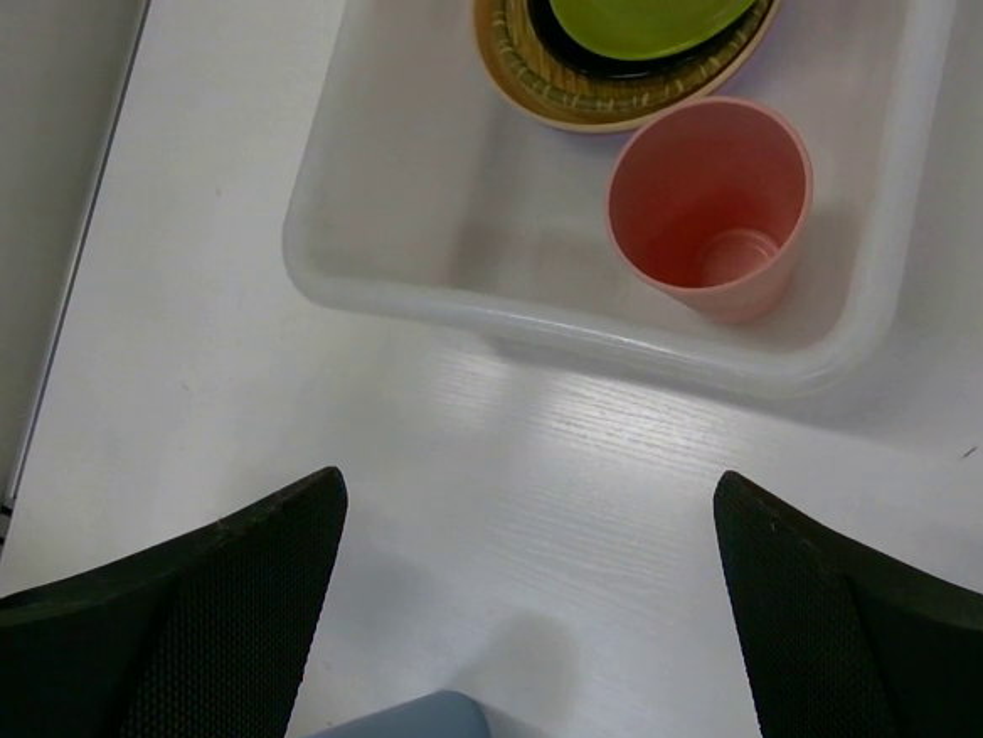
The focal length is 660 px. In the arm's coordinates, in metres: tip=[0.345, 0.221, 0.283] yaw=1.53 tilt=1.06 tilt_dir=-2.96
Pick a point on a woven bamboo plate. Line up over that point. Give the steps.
Woven bamboo plate: at (566, 100)
Going straight down, the gripper lands at: (715, 492)
Error right in the image ≈ -0.074 m
Error up in the image ≈ 0.238 m
Image right, in the arm's axes = (cos(yaw), sin(yaw)) = (cos(1.53), sin(1.53)) = (0.041, 0.999)
Image up, in the arm's axes = (-sin(yaw), cos(yaw)) = (-0.999, 0.041)
Move = error right · image right + error up · image up = -0.074 · (0.041, 0.999) + 0.238 · (-0.999, 0.041) = (-0.241, -0.064) m
Target = tip + move = (0.345, 0.221) + (-0.241, -0.064) = (0.104, 0.157) m
Distance to move = √((-0.241)² + (-0.064)²) = 0.249 m
Lined up already (within 0.02 m)? 0.249 ≥ 0.02, so no
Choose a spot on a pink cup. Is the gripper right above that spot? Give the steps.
Pink cup: at (712, 181)
Going straight down, the gripper lands at: (715, 492)
Error right in the image ≈ 0.017 m
Error up in the image ≈ 0.157 m
Image right, in the arm's axes = (cos(yaw), sin(yaw)) = (cos(1.53), sin(1.53)) = (0.041, 0.999)
Image up, in the arm's axes = (-sin(yaw), cos(yaw)) = (-0.999, 0.041)
Move = error right · image right + error up · image up = 0.017 · (0.041, 0.999) + 0.157 · (-0.999, 0.041) = (-0.156, 0.023) m
Target = tip + move = (0.345, 0.221) + (-0.156, 0.023) = (0.189, 0.244) m
Distance to move = √((-0.156)² + 0.023²) = 0.158 m
Lined up (within 0.02 m)? 0.158 ≥ 0.02, so no
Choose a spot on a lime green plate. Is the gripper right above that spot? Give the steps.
Lime green plate: at (618, 29)
Going straight down, the gripper lands at: (715, 492)
Error right in the image ≈ -0.038 m
Error up in the image ≈ 0.276 m
Image right, in the arm's axes = (cos(yaw), sin(yaw)) = (cos(1.53), sin(1.53)) = (0.041, 0.999)
Image up, in the arm's axes = (-sin(yaw), cos(yaw)) = (-0.999, 0.041)
Move = error right · image right + error up · image up = -0.038 · (0.041, 0.999) + 0.276 · (-0.999, 0.041) = (-0.277, -0.027) m
Target = tip + move = (0.345, 0.221) + (-0.277, -0.027) = (0.068, 0.194) m
Distance to move = √((-0.277)² + (-0.027)²) = 0.278 m
Lined up (within 0.02 m)? 0.278 ≥ 0.02, so no
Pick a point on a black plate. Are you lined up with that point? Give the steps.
Black plate: at (581, 59)
Going straight down, the gripper lands at: (715, 492)
Error right in the image ≈ -0.063 m
Error up in the image ≈ 0.263 m
Image right, in the arm's axes = (cos(yaw), sin(yaw)) = (cos(1.53), sin(1.53)) = (0.041, 0.999)
Image up, in the arm's axes = (-sin(yaw), cos(yaw)) = (-0.999, 0.041)
Move = error right · image right + error up · image up = -0.063 · (0.041, 0.999) + 0.263 · (-0.999, 0.041) = (-0.265, -0.052) m
Target = tip + move = (0.345, 0.221) + (-0.265, -0.052) = (0.080, 0.169) m
Distance to move = √((-0.265)² + (-0.052)²) = 0.270 m
Lined up (within 0.02 m)? 0.270 ≥ 0.02, so no
